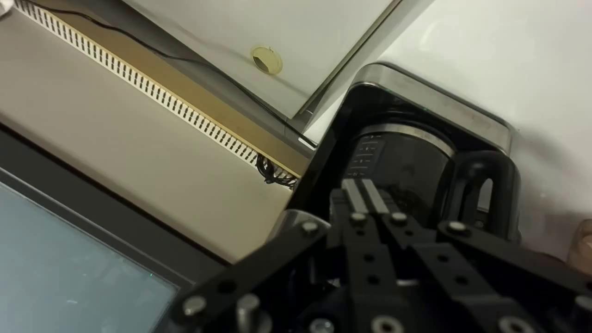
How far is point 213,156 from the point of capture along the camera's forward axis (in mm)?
716

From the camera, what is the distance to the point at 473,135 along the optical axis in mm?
378

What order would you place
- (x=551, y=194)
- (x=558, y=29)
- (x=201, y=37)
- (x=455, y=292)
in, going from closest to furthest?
(x=455, y=292), (x=558, y=29), (x=551, y=194), (x=201, y=37)

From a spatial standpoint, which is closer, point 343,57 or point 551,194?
point 551,194

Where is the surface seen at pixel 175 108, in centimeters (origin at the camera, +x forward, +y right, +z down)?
(70.3, -25.3, -12.2)

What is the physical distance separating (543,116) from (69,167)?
72.1 centimetres

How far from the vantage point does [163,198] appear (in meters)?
0.648

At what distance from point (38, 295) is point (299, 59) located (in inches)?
24.49

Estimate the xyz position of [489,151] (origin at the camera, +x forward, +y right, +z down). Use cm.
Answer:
(36.1, 20.4, -1.7)

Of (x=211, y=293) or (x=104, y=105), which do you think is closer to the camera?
(x=211, y=293)

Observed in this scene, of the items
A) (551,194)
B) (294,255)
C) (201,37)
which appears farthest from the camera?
(201,37)

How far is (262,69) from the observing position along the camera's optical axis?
72.8cm

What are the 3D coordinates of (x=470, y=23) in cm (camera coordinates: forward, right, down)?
(34.6, 17.6, -14.7)

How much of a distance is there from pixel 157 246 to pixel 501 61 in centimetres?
58.1

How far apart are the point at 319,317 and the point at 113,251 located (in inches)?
24.75

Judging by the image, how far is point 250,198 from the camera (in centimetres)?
71.1

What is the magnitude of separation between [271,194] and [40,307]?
0.441 metres

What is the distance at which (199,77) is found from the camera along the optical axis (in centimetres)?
74.3

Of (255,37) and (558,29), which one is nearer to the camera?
(558,29)

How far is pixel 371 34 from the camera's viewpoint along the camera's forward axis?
1.926ft

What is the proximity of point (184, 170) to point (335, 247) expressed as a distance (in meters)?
0.611

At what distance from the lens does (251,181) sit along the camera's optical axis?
72.5 centimetres

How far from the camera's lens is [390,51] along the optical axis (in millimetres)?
408
